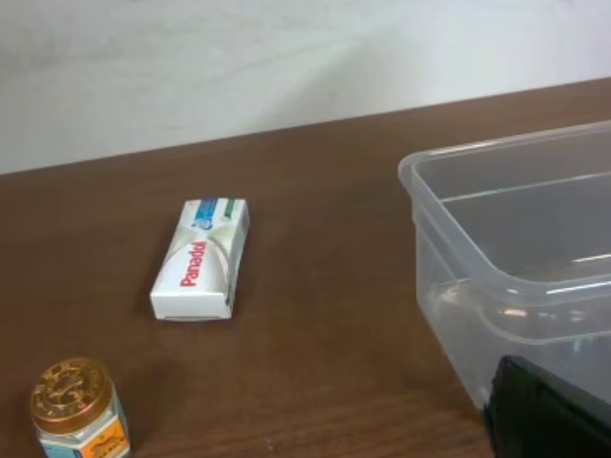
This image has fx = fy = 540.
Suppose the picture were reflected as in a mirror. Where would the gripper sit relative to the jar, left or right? Left.
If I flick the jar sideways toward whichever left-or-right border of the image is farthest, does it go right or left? Right.
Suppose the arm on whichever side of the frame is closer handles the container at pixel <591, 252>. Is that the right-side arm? Yes.
